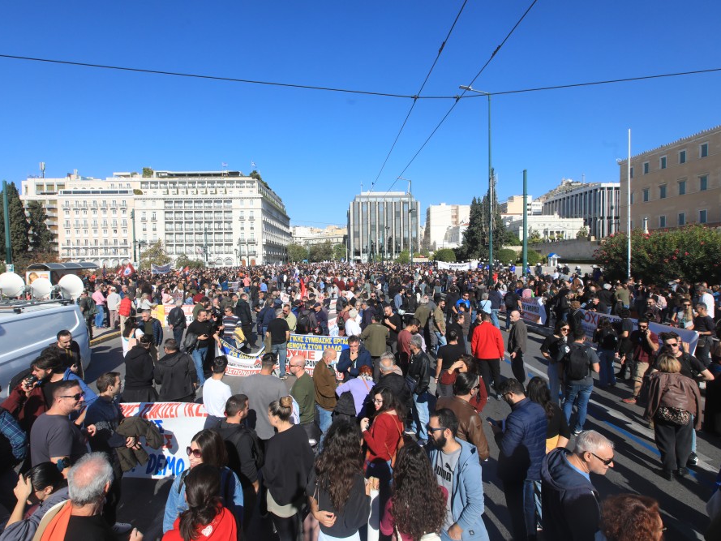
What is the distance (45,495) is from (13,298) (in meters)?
13.1

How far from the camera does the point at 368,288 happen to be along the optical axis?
21641 millimetres

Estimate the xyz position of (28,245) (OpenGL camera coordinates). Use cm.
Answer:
(-5340, 402, -7063)

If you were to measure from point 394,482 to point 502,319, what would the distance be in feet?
52.2

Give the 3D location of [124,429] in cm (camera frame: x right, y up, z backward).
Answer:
(-213, -143, -398)

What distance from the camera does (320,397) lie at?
5.67 metres

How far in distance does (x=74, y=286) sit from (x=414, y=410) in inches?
488

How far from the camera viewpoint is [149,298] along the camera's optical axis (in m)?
15.2

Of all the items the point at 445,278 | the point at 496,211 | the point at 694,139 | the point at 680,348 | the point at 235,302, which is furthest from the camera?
the point at 496,211

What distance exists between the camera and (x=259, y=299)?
16614mm

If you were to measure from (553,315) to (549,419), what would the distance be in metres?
12.2

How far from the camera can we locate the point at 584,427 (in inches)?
261

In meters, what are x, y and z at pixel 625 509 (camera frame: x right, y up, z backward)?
(1.31, -1.19, -2.25)

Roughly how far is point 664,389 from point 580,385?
130 centimetres

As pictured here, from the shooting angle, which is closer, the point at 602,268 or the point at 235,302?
the point at 235,302

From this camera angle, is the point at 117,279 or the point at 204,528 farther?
the point at 117,279

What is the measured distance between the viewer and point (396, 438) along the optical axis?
12.9 feet

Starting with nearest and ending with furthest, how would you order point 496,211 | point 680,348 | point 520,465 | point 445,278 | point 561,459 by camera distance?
point 561,459
point 520,465
point 680,348
point 445,278
point 496,211

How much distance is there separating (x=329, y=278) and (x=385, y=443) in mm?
24435

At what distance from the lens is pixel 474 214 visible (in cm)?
6978

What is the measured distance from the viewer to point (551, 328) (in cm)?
1568

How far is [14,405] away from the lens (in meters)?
4.44

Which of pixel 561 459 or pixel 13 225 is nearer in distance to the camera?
pixel 561 459
